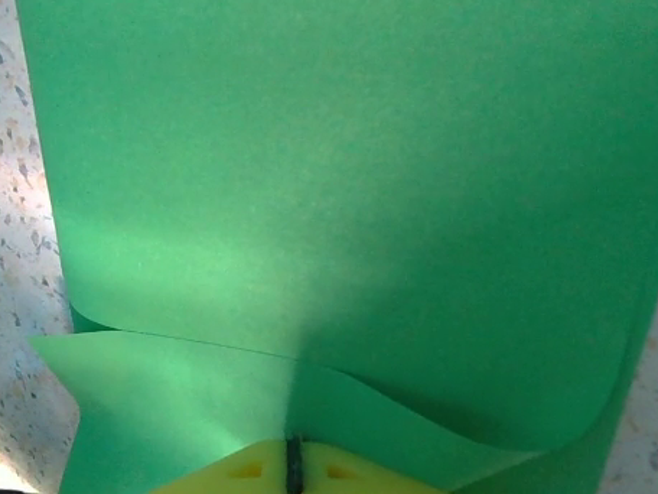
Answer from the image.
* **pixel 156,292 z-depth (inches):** 3.8
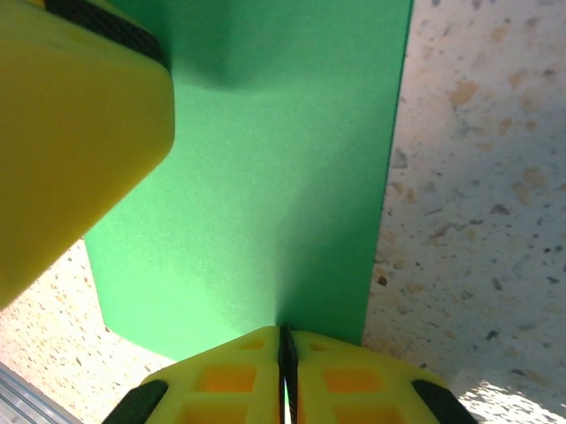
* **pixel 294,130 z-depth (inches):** 2.7
